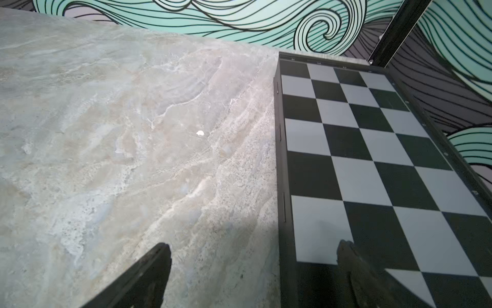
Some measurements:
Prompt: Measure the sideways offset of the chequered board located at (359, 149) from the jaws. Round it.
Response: To be in line with the chequered board located at (359, 149), the fingertips should slide 10 cm to the right.

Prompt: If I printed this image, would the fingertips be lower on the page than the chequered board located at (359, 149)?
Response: Yes.

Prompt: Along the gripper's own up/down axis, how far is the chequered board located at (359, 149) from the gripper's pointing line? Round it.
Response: To bring the jaws onto the chequered board located at (359, 149) vertically in the wrist view, the gripper should travel 2 cm up.

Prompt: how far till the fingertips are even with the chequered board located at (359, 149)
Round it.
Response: In the pointing direction, the distance still to close between the jaws and the chequered board located at (359, 149) is 8 cm.

